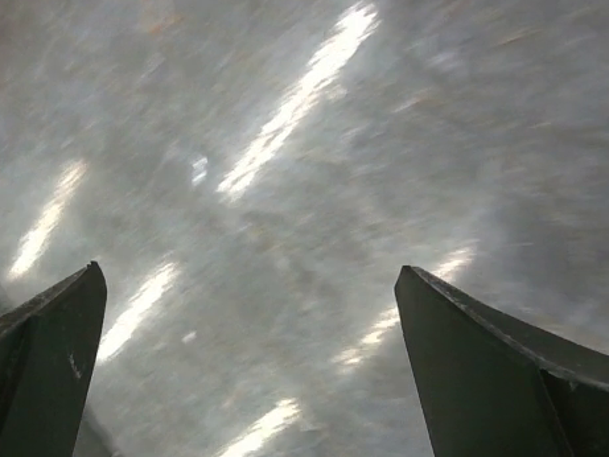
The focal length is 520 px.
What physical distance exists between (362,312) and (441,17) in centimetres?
16.9

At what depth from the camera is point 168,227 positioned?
0.361m

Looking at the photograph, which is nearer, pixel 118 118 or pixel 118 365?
pixel 118 118

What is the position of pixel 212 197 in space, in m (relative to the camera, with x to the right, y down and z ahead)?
(-0.062, -0.021, 0.341)

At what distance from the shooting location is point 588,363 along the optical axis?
3.29 inches

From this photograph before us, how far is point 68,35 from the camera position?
0.359 m

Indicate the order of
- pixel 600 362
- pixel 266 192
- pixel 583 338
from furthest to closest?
pixel 266 192
pixel 583 338
pixel 600 362

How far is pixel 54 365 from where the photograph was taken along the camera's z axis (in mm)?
108

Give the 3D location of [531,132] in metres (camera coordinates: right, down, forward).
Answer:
(0.110, -0.047, 0.260)

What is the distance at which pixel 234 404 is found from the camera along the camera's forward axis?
0.374m

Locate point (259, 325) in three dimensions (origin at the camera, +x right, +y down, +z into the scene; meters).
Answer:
(-0.031, 0.065, 0.349)

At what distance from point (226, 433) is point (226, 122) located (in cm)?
22.8

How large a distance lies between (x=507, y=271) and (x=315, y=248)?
0.108m

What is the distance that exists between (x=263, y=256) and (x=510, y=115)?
0.166 metres

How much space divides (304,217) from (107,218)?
163 millimetres

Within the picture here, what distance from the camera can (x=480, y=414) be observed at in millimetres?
101

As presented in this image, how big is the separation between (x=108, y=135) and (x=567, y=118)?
28.9 centimetres

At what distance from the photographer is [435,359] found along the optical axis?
124 millimetres

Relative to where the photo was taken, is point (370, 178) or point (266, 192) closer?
point (370, 178)

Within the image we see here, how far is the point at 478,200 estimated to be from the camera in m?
0.277

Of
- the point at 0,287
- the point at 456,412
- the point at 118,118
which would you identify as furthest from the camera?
the point at 0,287

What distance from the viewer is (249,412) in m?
0.370

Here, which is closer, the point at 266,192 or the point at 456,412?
the point at 456,412
